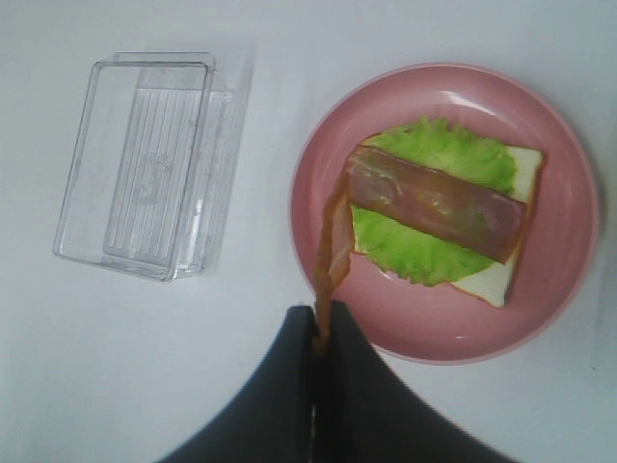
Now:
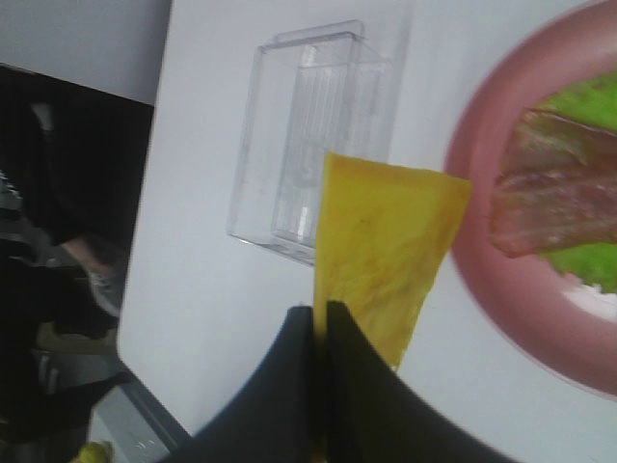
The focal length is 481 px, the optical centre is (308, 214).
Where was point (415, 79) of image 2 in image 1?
[258, 110]
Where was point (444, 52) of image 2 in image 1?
[284, 91]
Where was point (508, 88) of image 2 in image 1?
[340, 126]
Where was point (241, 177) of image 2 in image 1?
[72, 192]
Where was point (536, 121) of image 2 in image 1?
[364, 153]
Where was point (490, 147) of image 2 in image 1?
[326, 172]
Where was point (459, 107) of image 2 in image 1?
[298, 138]
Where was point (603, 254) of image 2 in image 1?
[413, 254]
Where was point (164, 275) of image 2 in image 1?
out of view
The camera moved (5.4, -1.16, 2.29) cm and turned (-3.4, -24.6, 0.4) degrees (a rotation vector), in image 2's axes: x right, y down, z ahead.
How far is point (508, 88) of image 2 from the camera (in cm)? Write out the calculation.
Match in image 1: (340, 126)
Lens distortion: small
Without the rotation = (340, 126) rotated by (3.4, 24.6, -0.4) degrees = (570, 81)
Shift in x = 570 − 508 = 62 px
Pixels from centre = 570 − 308 = 262 px
Depth = (focal length × move right − pixels from centre × move ahead) ÷ shift = (481 × 5.4 − 262 × 2.29) ÷ 62 = (2597.4 − 599.98) ÷ 62 = 1997.42 ÷ 62 = 32.2 cm
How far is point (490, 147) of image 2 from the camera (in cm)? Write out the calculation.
Match in image 1: (326, 172)
Lens distortion: small
Without the rotation = (326, 172) rotated by (3.4, 24.6, -0.4) degrees = (551, 135)
Shift in x = 551 − 490 = 61 px
Pixels from centre = 551 − 308 = 243 px
Depth = (focal length × move right − pixels from centre × move ahead) ÷ shift = (481 × 5.4 − 243 × 2.29) ÷ 61 = (2597.4 − 556.47) ÷ 61 = 2040.93 ÷ 61 = 33.5 cm
